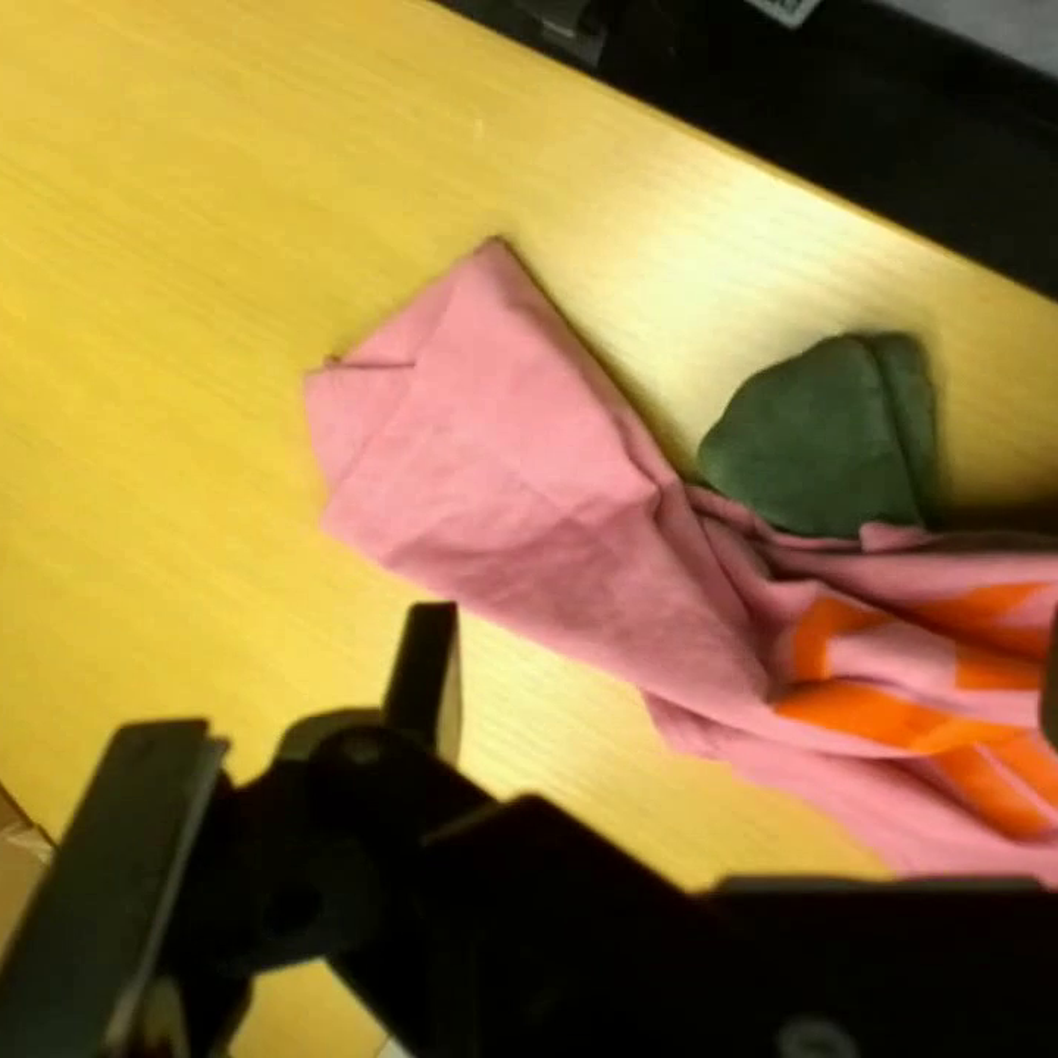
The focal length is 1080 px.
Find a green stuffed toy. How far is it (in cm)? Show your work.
Pixel: (816, 443)
Endpoints: (704, 435), (938, 435)
Apparent size = 938 - 704 = 234 px
Actual size: about 7.7 cm
Depth = focal length * actual size / apparent size = 1080 * 7.7 / 234 = 35.5 cm
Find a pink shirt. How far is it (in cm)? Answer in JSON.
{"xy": [540, 485], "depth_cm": 40.3}
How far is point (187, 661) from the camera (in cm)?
50.7
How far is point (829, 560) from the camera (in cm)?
35.1
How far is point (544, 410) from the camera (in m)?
0.392
